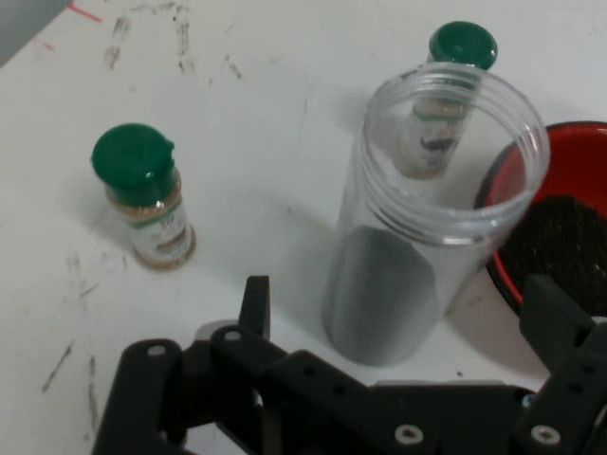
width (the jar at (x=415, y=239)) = 57 mm
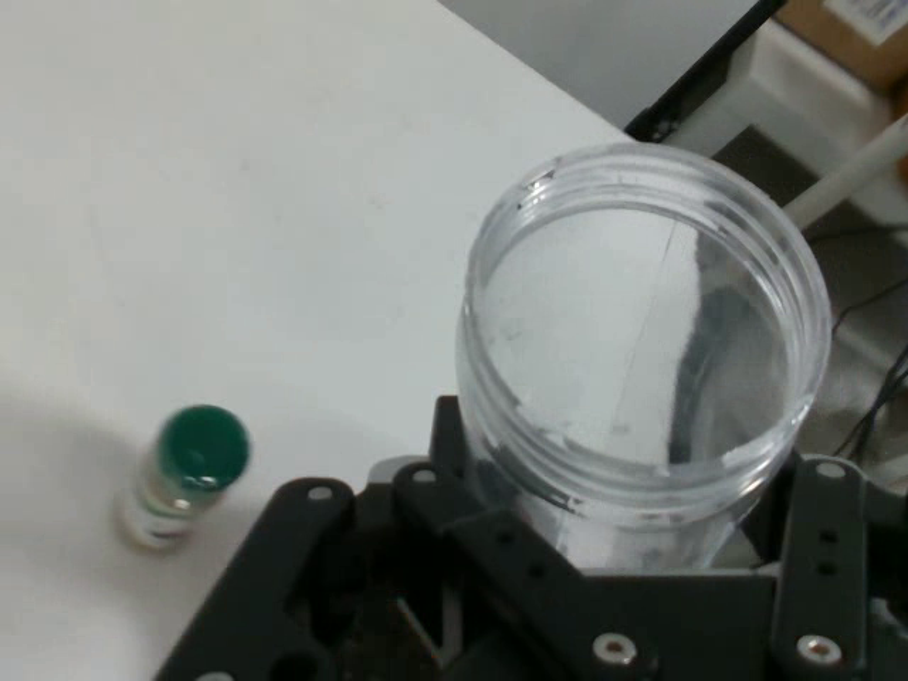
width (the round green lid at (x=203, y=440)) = 35 mm
